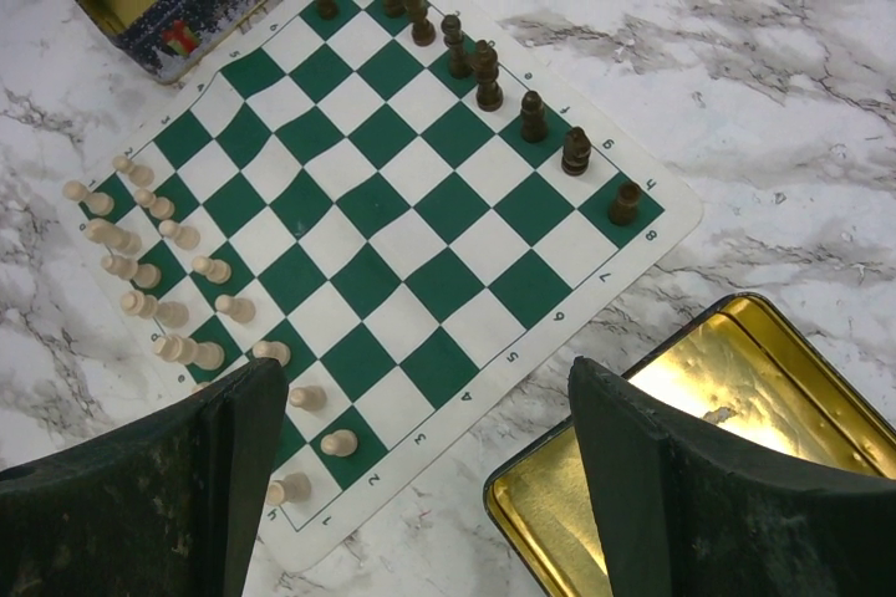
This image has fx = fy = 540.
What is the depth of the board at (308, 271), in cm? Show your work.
Real size ≈ 33.0 cm
Edge pixels: (172, 393), (540, 65)
Apparent size = √((540 - 172)² + (393 - 65)²) = 493 px
Depth = focal length × real size / apparent size = 540 × 33.0 / 493 = 36.1 cm
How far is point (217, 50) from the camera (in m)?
0.411
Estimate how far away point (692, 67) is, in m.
0.344
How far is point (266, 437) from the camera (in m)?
0.134
